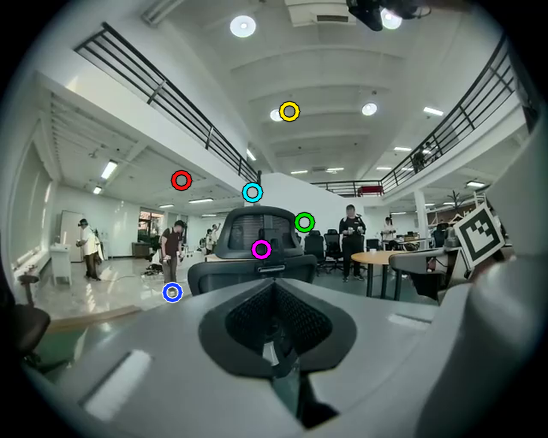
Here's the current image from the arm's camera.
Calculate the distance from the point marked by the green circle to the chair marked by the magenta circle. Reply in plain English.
The straight-line distance between the point marked by the green circle and the chair marked by the magenta circle is 13.7 ft.
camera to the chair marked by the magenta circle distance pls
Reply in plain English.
From where the picture was taken, the chair marked by the magenta circle is about 1.3 ft away.
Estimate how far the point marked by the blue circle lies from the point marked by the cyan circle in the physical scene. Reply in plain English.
Measured point to point, the point marked by the cyan circle and the point marked by the blue circle are 11.8 ft apart.
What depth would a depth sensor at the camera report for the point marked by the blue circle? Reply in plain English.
The point marked by the blue circle sits 6.7 ft from the camera.
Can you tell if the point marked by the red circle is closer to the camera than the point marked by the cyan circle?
yes
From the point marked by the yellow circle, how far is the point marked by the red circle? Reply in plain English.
The segment joining the point marked by the yellow circle and the point marked by the red circle has a length of 15.4 ft.
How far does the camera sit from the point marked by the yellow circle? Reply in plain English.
The depth at the point marked by the yellow circle is 14.2 ft.
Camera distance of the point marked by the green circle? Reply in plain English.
The camera is separated from the point marked by the green circle by 14.6 ft.
